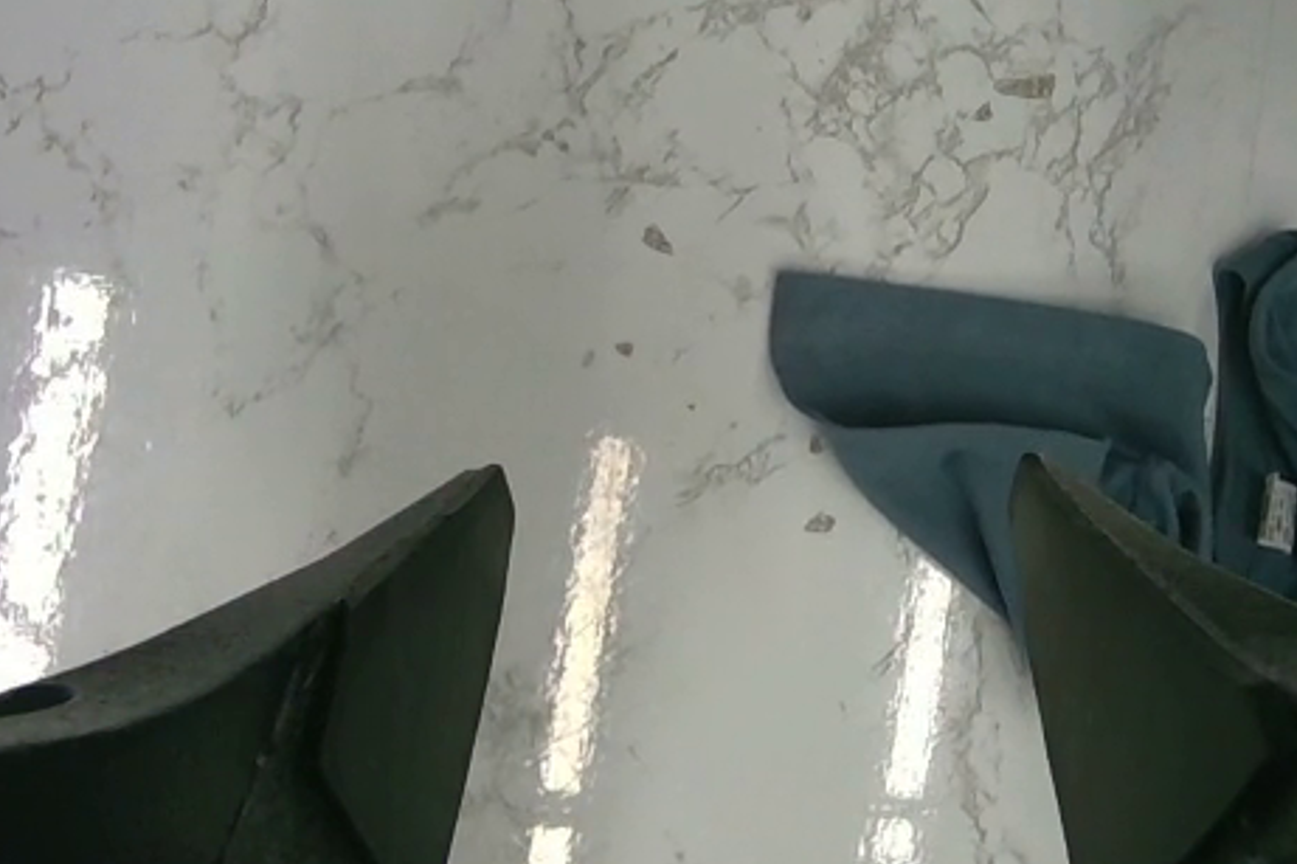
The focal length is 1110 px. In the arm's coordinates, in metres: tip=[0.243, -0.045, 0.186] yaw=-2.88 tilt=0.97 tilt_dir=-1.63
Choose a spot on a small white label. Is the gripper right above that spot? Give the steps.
Small white label: pixel (1278, 496)
Going straight down, the gripper lands at: (495, 429)
Gap right in the image ~ 0.287 m
Gap up in the image ~ -0.030 m
Image right, in the arm's axes = (cos(yaw), sin(yaw)) = (cos(-2.88), sin(-2.88)) = (-0.966, -0.259)
Image up, in the arm's axes = (-sin(yaw), cos(yaw)) = (0.259, -0.966)
Move = gap right * image right + gap up * image up = 0.287 * (-0.966, -0.259) + (-0.030) * (0.259, -0.966) = (-0.285, -0.045) m
New position = tip + move = (0.243, -0.045) + (-0.285, -0.045) = (-0.042, -0.090) m
Length of the move = sqrt((-0.285)**2 + (-0.045)**2) = 0.289 m
Lined up (within 0.02 m)? 0.289 >= 0.02, so no
